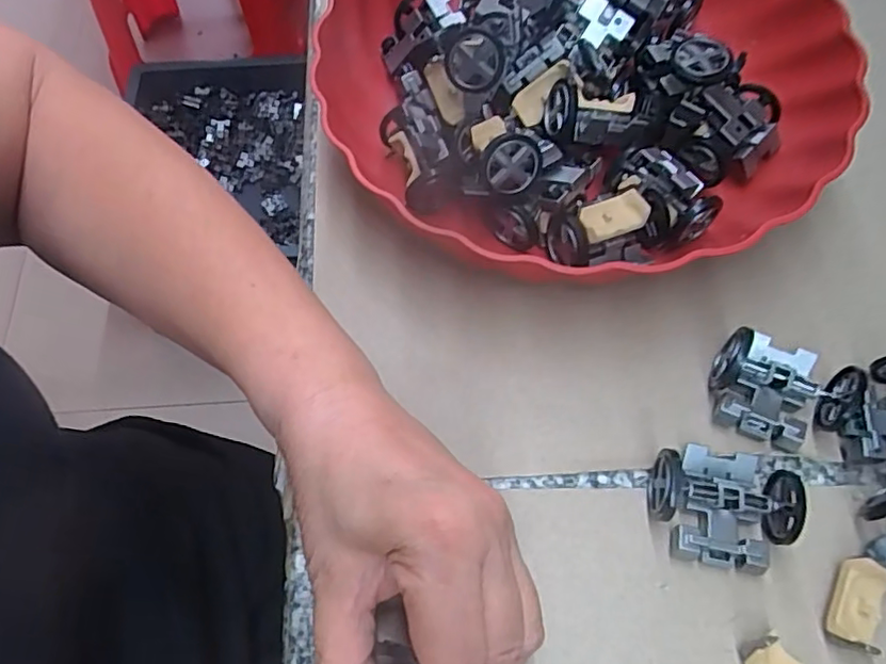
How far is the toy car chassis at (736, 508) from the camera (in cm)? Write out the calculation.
Endpoints: (647, 508), (806, 508)
True span ≈ 6.2 cm
Span in pixels = 806 - 647 = 159 px
Focal length ≈ 630 px
Depth = focal length · true span / span in pixels = 630 · 6.2 / 159 = 24.6 cm
